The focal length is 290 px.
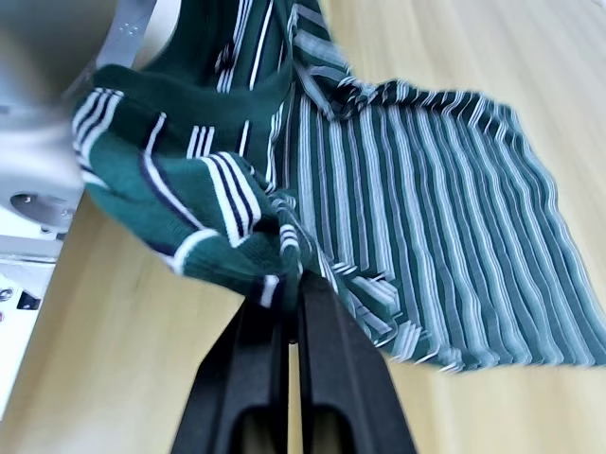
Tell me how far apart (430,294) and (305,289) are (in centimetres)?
17.5

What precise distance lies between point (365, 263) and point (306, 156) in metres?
0.112

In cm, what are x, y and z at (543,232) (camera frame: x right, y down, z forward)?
(22.8, -1.0, 27.2)

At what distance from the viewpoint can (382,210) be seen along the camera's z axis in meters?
0.254

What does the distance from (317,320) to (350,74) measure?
1.038ft

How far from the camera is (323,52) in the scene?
0.938 feet

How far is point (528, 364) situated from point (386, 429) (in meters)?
0.236

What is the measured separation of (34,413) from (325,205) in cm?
23.0

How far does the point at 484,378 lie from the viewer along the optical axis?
0.692ft

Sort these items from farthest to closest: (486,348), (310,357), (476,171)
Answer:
(476,171)
(486,348)
(310,357)

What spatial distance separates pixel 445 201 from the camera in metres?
0.272

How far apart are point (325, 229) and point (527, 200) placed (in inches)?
8.36

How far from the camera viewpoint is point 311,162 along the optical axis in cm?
26.2

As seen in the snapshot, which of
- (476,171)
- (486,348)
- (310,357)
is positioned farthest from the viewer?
(476,171)

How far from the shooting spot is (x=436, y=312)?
208mm

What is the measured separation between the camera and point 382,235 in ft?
0.797

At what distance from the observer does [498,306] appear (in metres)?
0.222

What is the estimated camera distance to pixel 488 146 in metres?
0.308

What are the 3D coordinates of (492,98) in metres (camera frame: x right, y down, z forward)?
(0.233, -0.177, 0.353)

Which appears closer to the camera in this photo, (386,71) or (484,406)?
(484,406)

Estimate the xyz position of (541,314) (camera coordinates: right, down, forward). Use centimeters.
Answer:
(18.6, 5.6, 22.4)

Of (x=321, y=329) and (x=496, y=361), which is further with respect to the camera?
(x=496, y=361)
